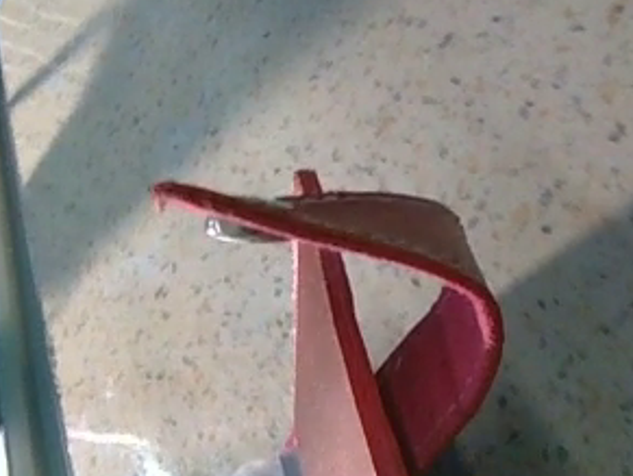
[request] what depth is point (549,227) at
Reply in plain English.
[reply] The depth of point (549,227) is 0.154 m.
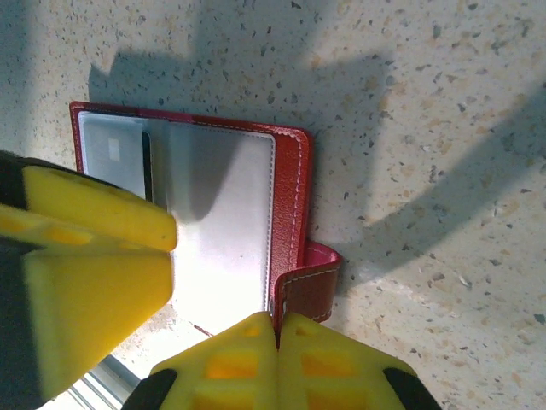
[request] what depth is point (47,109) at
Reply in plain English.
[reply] The depth of point (47,109) is 0.222 m.
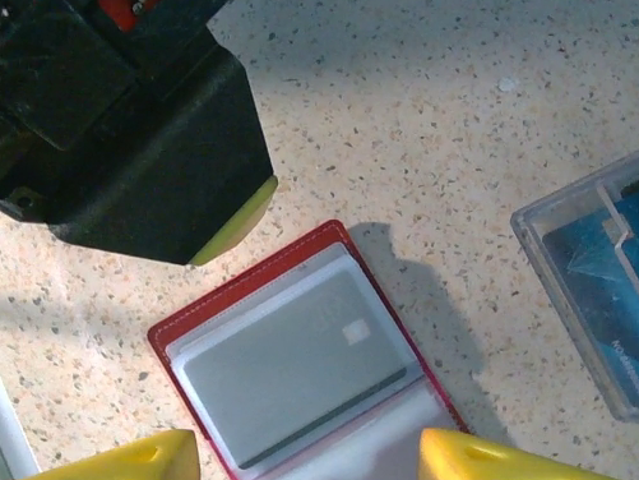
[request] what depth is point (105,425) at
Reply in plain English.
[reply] The depth of point (105,425) is 0.224 m.
